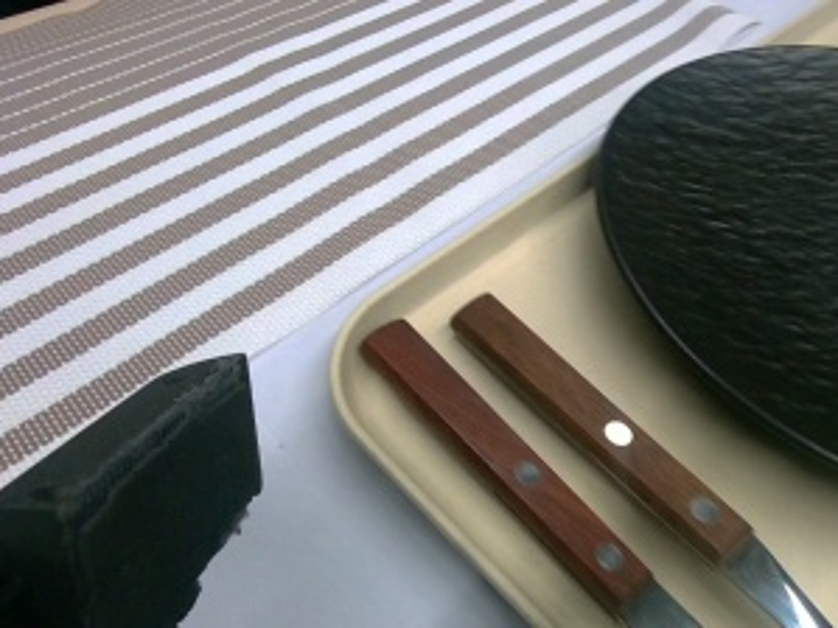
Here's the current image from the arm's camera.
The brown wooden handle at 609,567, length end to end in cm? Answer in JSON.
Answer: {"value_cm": 9.5}
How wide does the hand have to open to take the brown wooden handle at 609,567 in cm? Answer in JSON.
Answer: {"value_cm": 1.3}
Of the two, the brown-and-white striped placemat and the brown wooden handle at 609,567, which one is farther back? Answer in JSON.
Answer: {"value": "brown-and-white striped placemat"}
